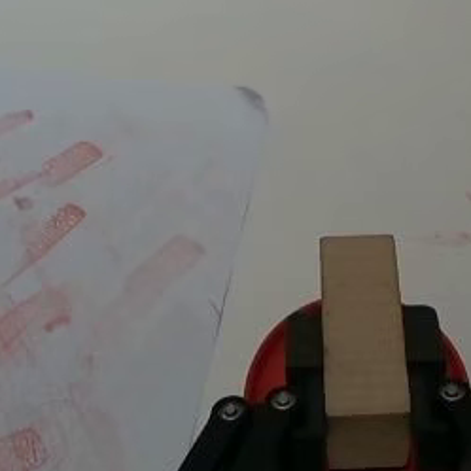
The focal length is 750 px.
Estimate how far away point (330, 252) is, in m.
0.168
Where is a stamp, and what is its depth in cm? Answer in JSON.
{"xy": [362, 345], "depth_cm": 15.4}
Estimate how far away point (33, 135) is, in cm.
27.5
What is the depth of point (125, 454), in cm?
20.2
